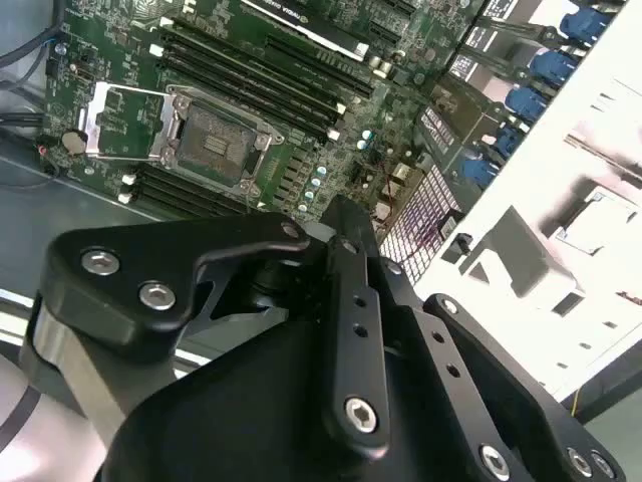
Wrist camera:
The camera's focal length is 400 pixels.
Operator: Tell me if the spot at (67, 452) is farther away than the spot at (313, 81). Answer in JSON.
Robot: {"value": true}
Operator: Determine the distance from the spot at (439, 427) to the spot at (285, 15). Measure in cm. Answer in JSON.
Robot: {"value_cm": 23.2}
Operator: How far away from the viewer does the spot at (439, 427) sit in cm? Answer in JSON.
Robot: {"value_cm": 7.2}
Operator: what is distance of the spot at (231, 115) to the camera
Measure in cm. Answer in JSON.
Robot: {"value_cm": 33.0}
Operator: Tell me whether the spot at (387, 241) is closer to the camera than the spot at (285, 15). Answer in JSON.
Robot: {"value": false}
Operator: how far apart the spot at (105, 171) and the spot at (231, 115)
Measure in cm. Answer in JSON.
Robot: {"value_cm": 13.4}
